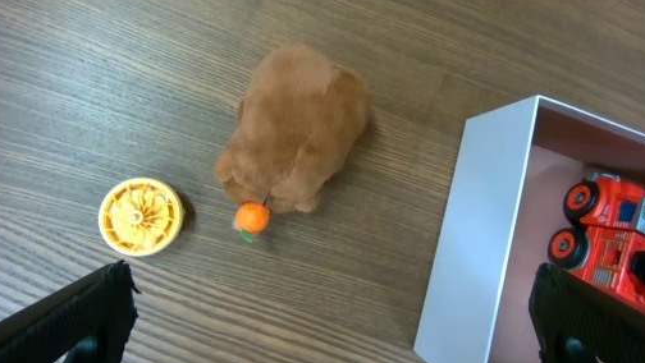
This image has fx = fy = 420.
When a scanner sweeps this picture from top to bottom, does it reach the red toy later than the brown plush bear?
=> yes
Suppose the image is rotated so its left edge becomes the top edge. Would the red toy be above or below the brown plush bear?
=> below
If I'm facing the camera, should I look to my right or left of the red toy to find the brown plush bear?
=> right
